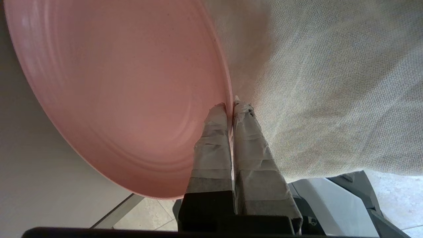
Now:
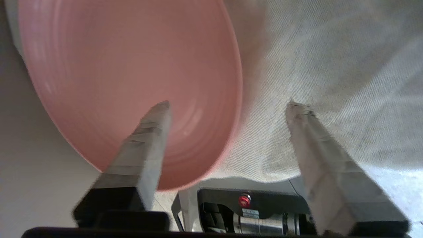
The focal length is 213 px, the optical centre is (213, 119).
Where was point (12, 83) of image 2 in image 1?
[15, 86]
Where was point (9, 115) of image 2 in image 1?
[12, 119]
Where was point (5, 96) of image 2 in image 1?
[9, 100]
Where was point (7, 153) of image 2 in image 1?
[10, 157]
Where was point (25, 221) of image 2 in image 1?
[27, 225]
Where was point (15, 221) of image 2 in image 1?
[17, 225]
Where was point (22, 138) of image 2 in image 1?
[25, 142]
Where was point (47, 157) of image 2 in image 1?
[49, 160]
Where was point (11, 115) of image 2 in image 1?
[14, 118]
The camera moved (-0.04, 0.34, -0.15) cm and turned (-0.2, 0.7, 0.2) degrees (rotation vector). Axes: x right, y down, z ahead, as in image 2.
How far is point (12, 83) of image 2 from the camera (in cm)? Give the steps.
In image 1: (15, 86)
Lens distortion: small
Corrected for the turn = (15, 86) rotated by (0.2, -0.7, -0.2) degrees = (10, 86)
Disparity in y = 86 - 83 = 3 px, too small to triangulate
Depth by eye ≈ 20.8 cm
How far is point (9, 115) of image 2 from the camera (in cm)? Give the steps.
In image 1: (12, 119)
Lens distortion: small
Corrected for the turn = (12, 119) rotated by (0.2, -0.7, -0.2) degrees = (7, 119)
Disparity in y = 119 - 115 = 4 px, too small to triangulate
Depth by eye ≈ 20.2 cm
